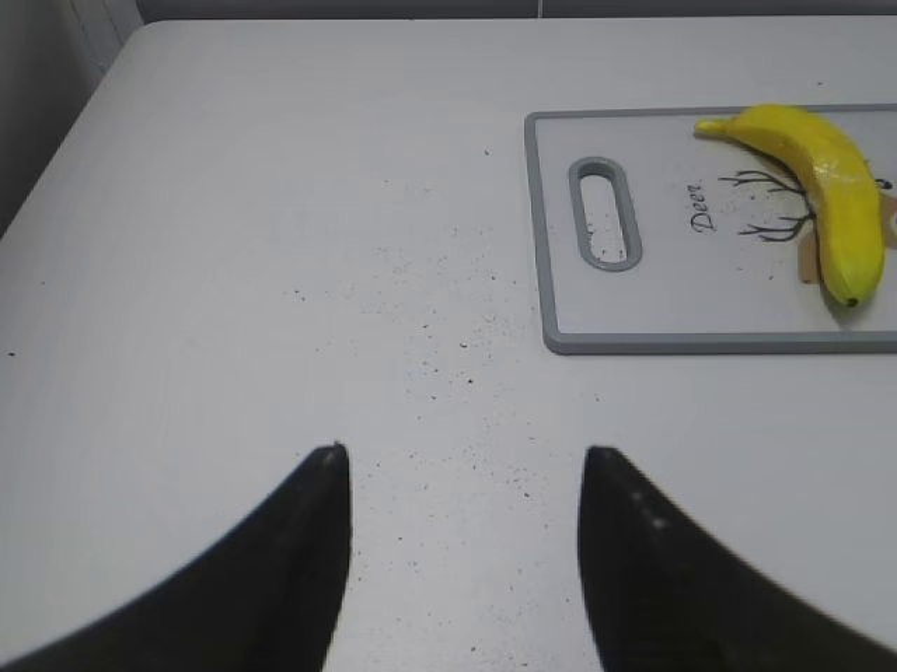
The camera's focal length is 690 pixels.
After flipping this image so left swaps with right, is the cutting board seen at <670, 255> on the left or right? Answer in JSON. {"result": "left"}
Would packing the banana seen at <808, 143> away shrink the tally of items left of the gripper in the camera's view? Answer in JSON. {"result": "no"}
